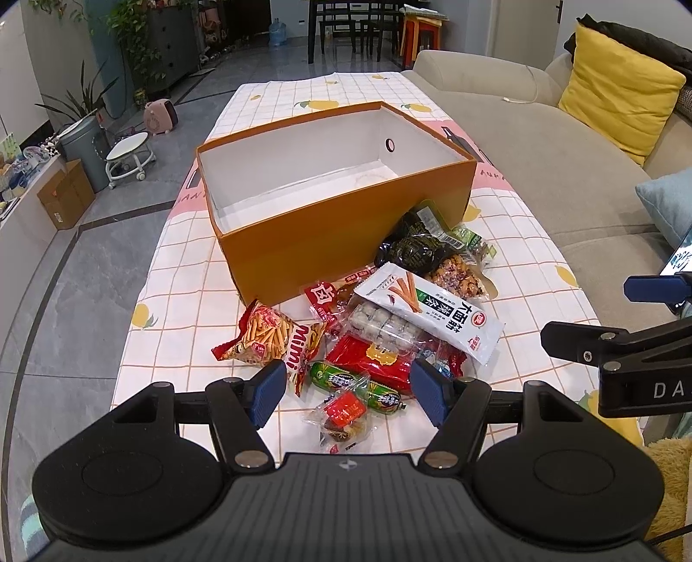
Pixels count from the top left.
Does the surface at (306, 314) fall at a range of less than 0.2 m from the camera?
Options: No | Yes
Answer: No
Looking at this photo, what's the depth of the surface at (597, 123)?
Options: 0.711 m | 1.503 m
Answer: 0.711 m
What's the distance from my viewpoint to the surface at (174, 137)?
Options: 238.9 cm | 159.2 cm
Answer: 159.2 cm
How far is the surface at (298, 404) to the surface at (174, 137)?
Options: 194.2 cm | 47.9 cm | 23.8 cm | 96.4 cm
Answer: 194.2 cm
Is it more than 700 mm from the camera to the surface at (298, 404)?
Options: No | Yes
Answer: No
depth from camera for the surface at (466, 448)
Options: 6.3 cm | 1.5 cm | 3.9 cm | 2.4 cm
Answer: 6.3 cm
